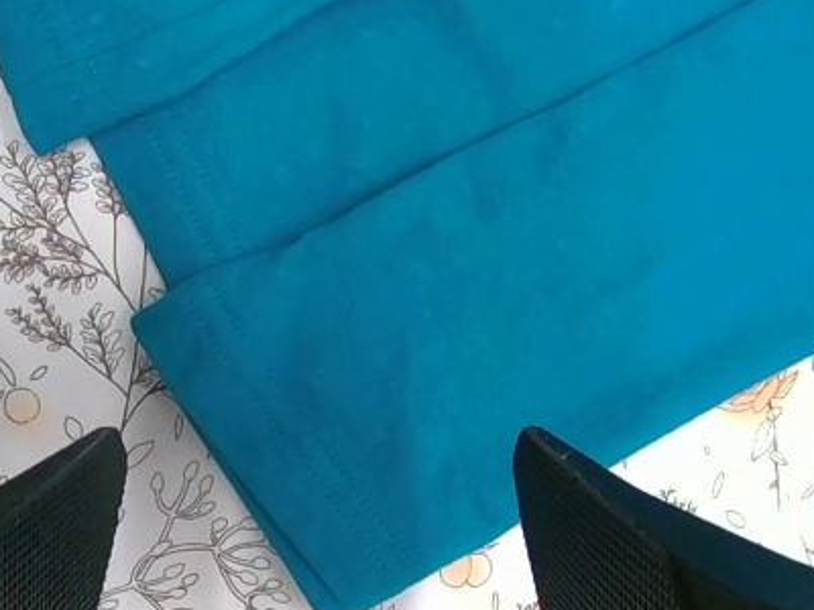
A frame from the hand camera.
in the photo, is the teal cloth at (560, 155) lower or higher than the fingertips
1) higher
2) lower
1
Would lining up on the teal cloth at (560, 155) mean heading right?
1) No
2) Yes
2
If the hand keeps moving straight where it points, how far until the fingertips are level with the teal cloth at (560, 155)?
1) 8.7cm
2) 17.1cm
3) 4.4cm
1
